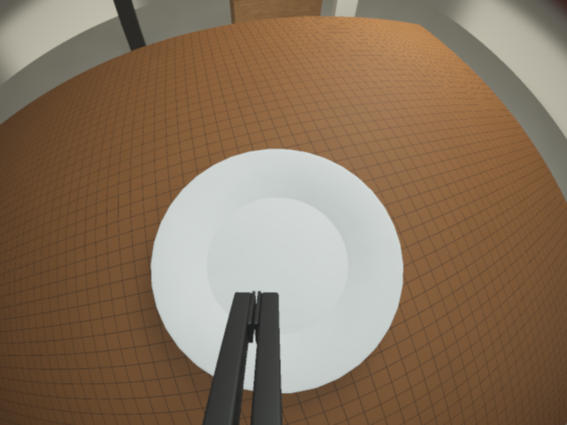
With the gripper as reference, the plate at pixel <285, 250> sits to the right.
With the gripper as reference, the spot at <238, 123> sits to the left.
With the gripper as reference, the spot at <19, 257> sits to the left.
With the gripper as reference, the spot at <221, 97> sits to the left.
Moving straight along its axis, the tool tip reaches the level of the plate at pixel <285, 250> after 85 millimeters.
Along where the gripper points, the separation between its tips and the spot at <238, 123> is 180 millimeters.
